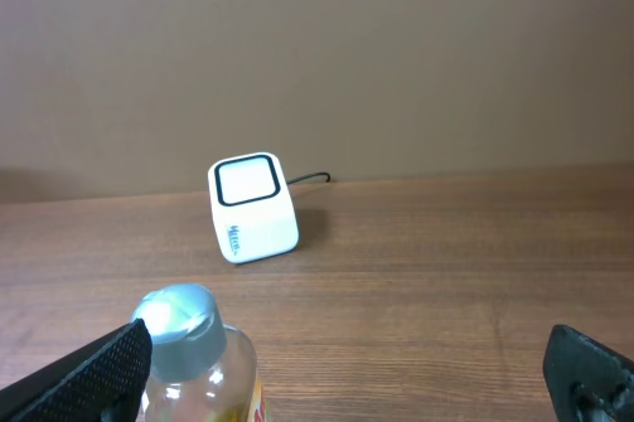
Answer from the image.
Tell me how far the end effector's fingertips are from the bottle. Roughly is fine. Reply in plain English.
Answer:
0.09 m away.
